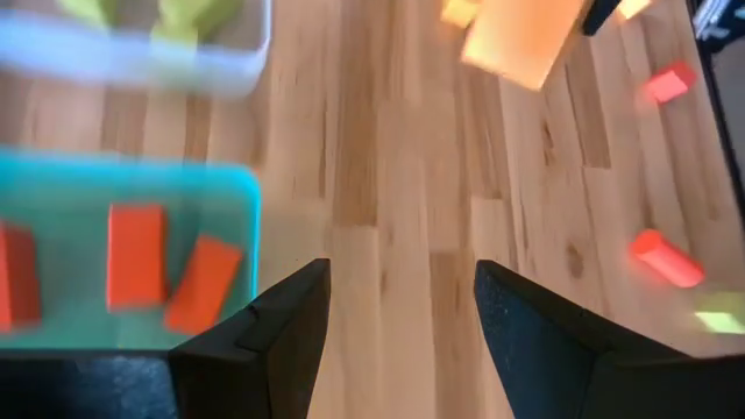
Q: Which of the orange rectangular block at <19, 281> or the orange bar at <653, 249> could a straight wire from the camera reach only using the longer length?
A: the orange bar
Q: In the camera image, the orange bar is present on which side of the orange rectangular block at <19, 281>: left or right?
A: right
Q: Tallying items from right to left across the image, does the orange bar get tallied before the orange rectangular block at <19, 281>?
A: yes
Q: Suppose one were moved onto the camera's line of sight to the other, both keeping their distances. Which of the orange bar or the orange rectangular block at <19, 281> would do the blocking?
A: the orange rectangular block
